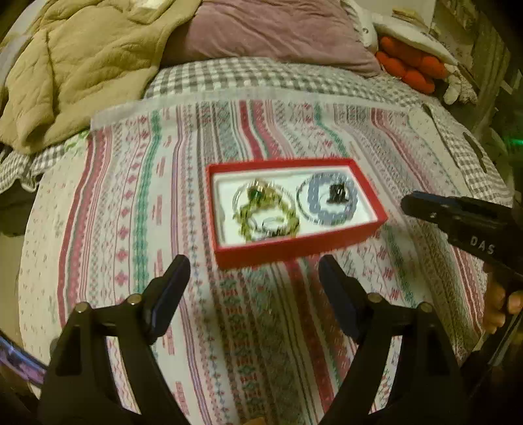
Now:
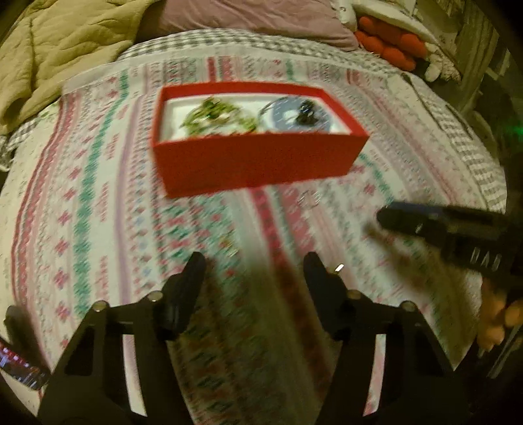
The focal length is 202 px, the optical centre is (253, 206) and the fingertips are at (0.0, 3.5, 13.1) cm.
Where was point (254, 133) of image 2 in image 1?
[295, 235]
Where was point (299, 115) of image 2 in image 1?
[331, 195]
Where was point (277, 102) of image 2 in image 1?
[312, 178]
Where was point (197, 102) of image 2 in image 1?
[241, 180]
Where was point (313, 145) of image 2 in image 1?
[341, 234]
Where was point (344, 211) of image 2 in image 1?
[358, 275]
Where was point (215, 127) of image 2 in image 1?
[260, 214]
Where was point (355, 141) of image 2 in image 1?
[376, 225]
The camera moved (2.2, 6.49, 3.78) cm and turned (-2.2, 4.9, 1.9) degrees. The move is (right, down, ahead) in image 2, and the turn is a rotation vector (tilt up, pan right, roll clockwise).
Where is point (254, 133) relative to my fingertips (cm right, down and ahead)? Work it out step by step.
Same point in image 1: (295, 235)
Lens distortion: small
Corrected for the turn = (295, 235) rotated by (2.2, -4.9, -1.9) degrees = (278, 226)
Disparity in y = 226 - 133 = 93 px
Pixels from centre = 226 - 206 = 20 px
Depth = (focal length · move down - pixels from centre · move ahead) / disparity = (202 · 6.49 - 20 · 3.78) / 93 = (1310.98 - 75.6) / 93 = 1235.38 / 93 = 13.3 cm
Right of the camera ≈ 0.1 cm
Down from the camera ≈ -5.0 cm
Offset = (right, down, depth) - fingertips = (0.1, -5.0, 13.3) - (0.0, 3.5, 13.1) = (0.1, -8.5, 0.2) cm
If I closed now, would that point be between the fingertips? no
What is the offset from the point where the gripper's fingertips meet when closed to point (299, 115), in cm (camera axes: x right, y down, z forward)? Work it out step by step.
Same point in image 1: (331, 195)
Lens distortion: too large to triangulate
Depth ≈ 17.7 cm
Right of the camera ≈ 4.5 cm
Down from the camera ≈ -8.8 cm
Offset = (right, down, depth) - fingertips = (4.5, -8.8, 17.7) - (0.0, 3.5, 13.1) = (4.5, -12.3, 4.6) cm
If I closed now, would that point be between the fingertips? no
